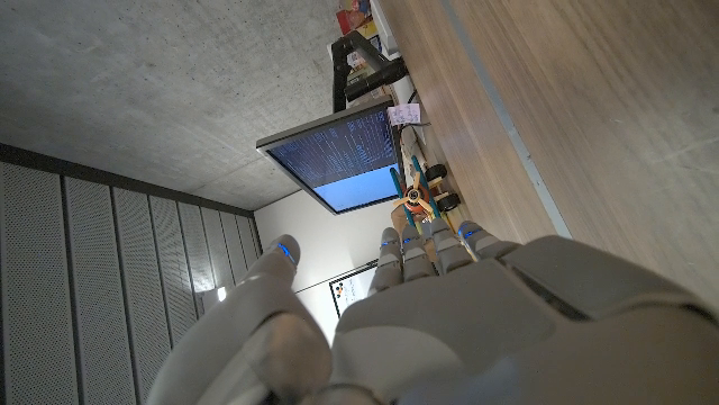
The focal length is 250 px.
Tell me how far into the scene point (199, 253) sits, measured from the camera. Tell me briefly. 1.85 meters or so.
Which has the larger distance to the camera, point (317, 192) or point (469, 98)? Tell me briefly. Point (317, 192) lies farther out.
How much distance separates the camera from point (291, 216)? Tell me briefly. Roughly 2.63 meters from the viewpoint.
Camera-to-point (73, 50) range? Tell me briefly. The camera is 0.92 meters from point (73, 50).
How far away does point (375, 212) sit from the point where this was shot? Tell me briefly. Maybe 2.48 meters.
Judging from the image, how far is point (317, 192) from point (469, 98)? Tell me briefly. The distance is about 0.72 meters.
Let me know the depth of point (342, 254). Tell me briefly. That's 2.47 meters.
